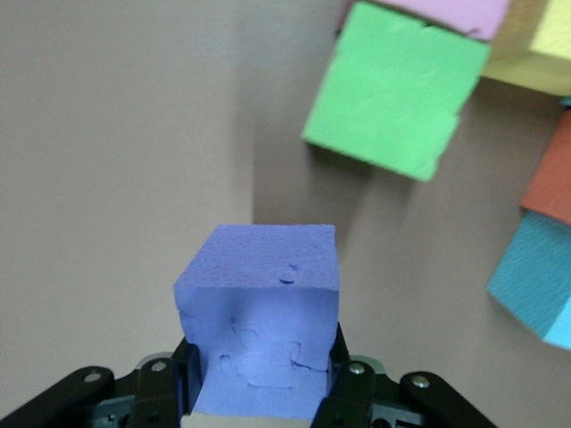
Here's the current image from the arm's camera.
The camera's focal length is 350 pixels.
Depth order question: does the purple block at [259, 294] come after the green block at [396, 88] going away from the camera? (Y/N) N
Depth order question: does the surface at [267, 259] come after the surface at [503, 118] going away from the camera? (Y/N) N
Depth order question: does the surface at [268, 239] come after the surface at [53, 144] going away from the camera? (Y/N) N
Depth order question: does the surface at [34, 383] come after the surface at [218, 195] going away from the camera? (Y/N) Y
